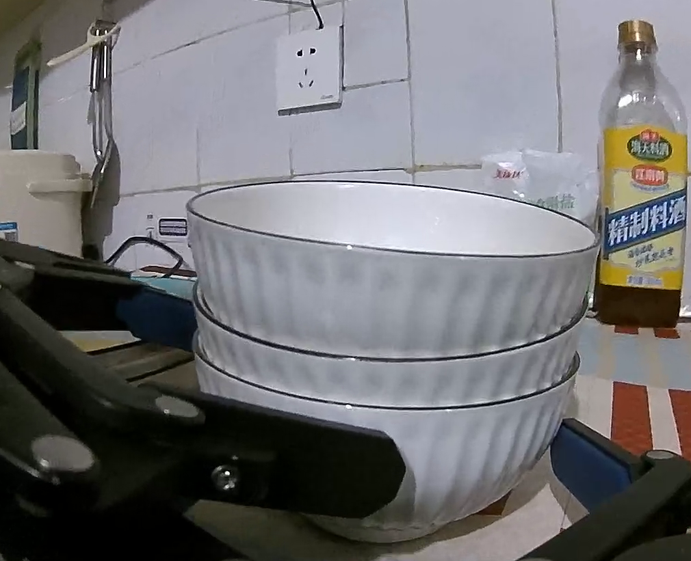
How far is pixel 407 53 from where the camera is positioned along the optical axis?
0.49 metres

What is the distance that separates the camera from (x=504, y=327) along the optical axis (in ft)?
0.31

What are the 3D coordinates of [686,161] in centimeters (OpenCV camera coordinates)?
(27.1, -10.1, 33.6)

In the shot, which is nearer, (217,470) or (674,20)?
(217,470)

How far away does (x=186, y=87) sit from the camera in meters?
0.65

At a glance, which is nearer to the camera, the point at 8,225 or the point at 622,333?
the point at 622,333

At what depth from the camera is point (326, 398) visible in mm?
98

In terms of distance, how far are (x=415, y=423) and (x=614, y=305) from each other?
1.135 feet

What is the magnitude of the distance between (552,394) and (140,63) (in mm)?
783

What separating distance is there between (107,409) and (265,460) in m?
0.03

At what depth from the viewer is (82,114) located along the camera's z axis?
78.3cm

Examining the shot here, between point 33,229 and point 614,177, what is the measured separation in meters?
0.72

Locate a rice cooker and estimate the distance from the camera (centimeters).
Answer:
(9, 199), 59.6 centimeters

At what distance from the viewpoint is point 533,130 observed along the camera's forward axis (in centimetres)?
44.8

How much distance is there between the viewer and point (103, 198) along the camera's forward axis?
77.9 centimetres

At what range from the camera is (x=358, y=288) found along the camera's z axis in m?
0.09

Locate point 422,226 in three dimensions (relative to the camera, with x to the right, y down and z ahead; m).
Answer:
(0.029, -0.020, 0.189)
